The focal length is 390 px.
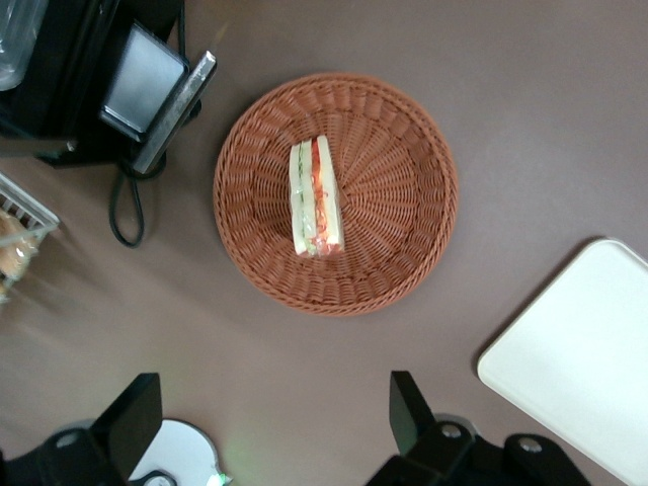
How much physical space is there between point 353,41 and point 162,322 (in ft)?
1.56

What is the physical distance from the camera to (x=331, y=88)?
17.68 inches

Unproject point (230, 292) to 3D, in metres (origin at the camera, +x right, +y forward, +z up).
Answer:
(-0.141, 0.574, -0.064)

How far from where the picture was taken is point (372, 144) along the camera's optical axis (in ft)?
1.61

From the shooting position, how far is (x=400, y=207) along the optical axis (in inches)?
20.11

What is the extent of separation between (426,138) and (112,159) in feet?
1.24

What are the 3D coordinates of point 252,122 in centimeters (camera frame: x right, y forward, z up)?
(-8.6, 45.4, 14.6)

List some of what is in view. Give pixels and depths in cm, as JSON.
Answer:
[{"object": "sandwich", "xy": [315, 196], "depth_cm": 43.5}, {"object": "basket", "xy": [405, 181], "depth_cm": 50.1}, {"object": "tray", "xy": [577, 355], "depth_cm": 56.1}]

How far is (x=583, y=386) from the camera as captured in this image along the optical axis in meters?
0.57

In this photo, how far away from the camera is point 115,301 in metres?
0.59

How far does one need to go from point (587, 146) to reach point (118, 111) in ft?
1.90

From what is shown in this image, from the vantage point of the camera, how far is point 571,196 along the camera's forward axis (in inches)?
19.95

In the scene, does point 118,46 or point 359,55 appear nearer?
point 118,46

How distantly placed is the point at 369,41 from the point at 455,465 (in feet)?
1.60

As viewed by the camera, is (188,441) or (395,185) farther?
(188,441)

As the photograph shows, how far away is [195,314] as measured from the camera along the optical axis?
587mm

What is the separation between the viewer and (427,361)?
1.914 ft

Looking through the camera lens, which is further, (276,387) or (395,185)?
(276,387)
